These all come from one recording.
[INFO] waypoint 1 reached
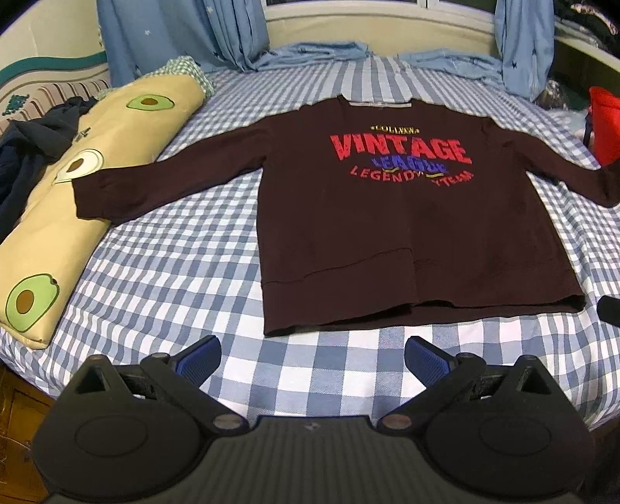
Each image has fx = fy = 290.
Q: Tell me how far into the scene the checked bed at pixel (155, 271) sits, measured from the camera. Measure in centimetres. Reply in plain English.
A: Approximately 37.8 centimeters.
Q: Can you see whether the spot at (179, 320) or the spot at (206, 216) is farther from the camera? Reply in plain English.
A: The more distant is the spot at (206, 216).
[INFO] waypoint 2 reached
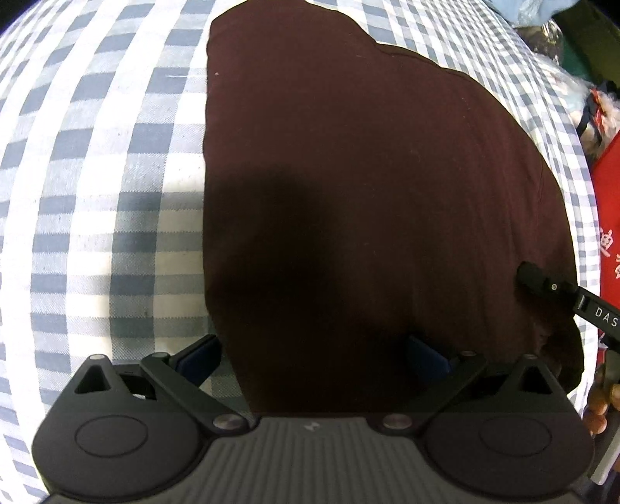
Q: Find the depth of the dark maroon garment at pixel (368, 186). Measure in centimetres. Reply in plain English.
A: Around 16.9 centimeters.
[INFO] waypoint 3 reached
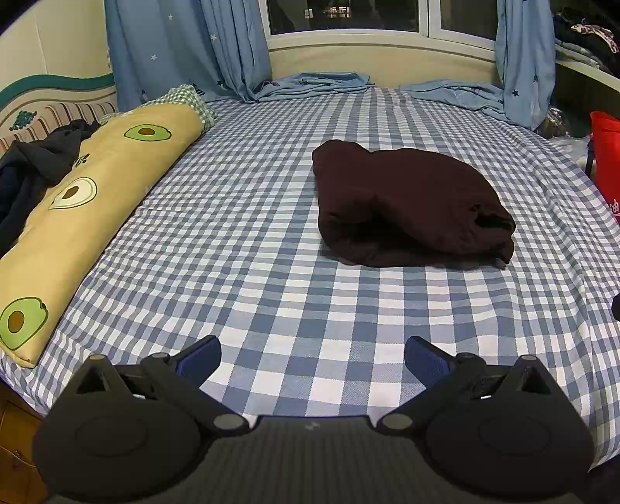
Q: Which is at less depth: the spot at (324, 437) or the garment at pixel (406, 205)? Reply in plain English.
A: The closer one is the spot at (324, 437).
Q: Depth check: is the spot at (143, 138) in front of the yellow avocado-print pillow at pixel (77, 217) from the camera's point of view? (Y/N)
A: N.
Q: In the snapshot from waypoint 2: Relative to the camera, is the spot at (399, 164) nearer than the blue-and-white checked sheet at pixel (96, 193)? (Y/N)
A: N.
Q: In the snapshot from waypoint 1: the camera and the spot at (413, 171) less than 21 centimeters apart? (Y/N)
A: N.
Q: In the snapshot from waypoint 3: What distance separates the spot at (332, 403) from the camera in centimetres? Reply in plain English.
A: I'd estimate 28.7 centimeters.
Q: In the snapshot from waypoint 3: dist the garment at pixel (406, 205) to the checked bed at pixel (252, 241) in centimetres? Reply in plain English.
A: Just about 25.9 centimeters.
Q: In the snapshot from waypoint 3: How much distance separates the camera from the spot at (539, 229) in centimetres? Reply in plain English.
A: The camera is 43.8 centimeters from the spot at (539, 229).
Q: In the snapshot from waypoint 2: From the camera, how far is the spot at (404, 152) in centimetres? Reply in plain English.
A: I'd estimate 17.9 centimeters.
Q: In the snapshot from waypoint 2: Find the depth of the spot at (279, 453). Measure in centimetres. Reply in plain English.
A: I'd say 5.0 centimeters.
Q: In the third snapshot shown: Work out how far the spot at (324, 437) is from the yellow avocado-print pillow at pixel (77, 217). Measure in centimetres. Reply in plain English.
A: About 66.1 centimeters apart.
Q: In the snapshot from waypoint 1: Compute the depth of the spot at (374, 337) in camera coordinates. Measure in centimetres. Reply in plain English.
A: I'd estimate 27.9 centimeters.
